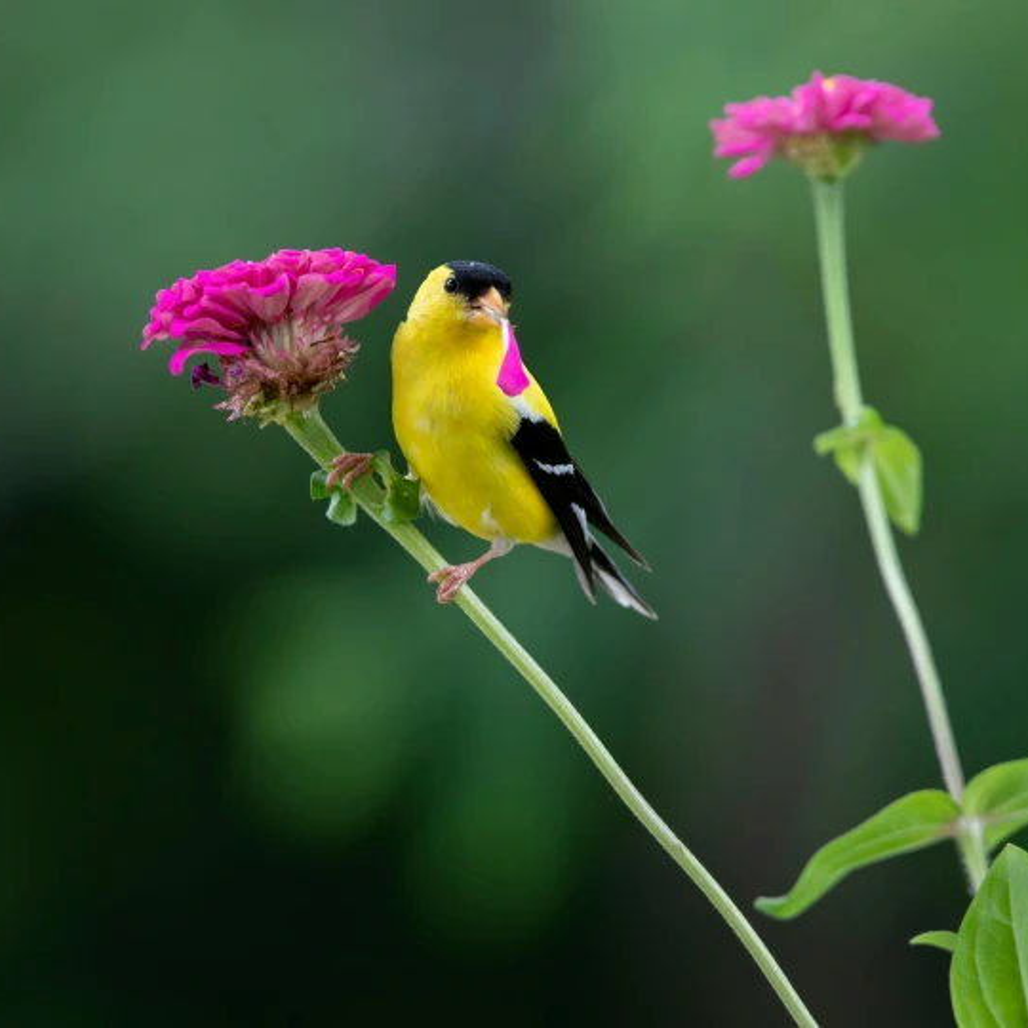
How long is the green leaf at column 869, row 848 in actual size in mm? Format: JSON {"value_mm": 58}
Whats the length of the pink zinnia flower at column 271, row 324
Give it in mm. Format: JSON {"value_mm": 67}
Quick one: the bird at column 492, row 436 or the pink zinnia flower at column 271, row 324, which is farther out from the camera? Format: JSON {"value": "bird"}
